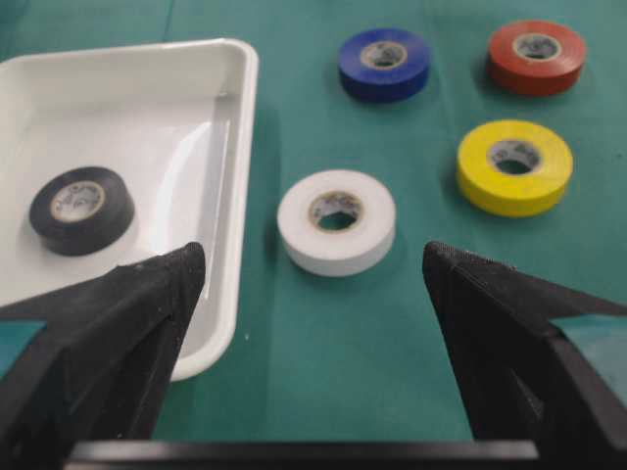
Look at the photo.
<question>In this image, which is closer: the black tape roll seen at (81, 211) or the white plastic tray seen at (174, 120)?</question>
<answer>black tape roll</answer>
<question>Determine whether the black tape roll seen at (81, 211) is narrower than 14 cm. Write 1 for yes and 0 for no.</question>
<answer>1</answer>
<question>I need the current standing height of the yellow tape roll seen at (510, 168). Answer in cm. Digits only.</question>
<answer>2.0</answer>
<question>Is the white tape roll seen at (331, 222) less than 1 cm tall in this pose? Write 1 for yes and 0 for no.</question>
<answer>0</answer>
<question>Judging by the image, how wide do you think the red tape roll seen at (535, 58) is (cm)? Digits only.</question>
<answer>7.0</answer>
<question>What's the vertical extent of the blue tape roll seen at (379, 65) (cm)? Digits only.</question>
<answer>2.0</answer>
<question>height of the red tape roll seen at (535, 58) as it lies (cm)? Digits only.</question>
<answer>2.0</answer>
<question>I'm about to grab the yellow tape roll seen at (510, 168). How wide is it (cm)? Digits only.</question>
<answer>7.2</answer>
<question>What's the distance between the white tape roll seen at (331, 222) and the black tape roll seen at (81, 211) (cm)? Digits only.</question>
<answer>17.1</answer>
